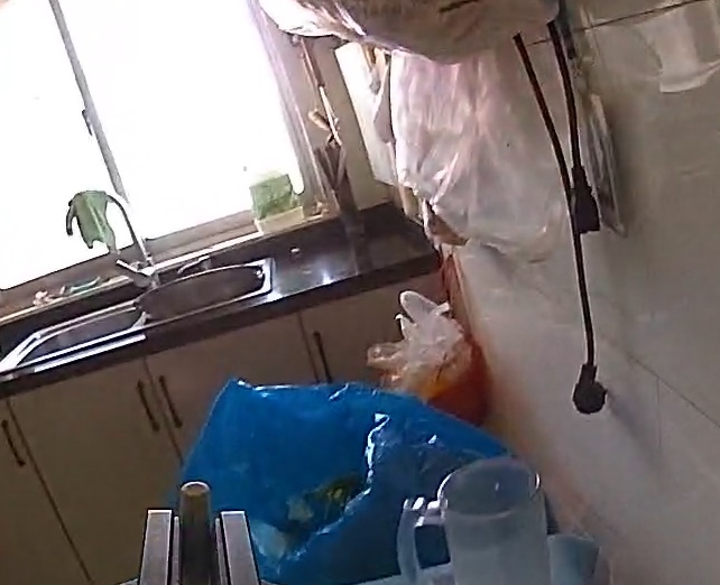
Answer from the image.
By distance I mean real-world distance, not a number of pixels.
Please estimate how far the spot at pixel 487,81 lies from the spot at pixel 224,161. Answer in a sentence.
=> The 3D distance between the spot at pixel 487,81 and the spot at pixel 224,161 comes to 1.51 m.
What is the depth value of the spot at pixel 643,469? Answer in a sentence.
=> Measured from the camera, the spot at pixel 643,469 is 0.64 m away.
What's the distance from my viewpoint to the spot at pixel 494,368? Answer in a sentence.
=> The z-distance from the camera to the spot at pixel 494,368 is 1.26 m.
